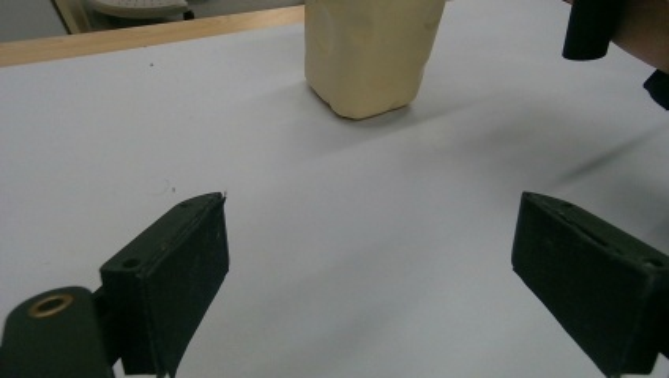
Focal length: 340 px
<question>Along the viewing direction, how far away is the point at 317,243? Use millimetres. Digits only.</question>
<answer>199</answer>
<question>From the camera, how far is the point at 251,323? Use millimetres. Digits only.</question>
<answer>165</answer>
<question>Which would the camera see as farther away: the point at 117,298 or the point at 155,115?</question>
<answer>point at 155,115</answer>
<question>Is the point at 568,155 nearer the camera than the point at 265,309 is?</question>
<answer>no</answer>
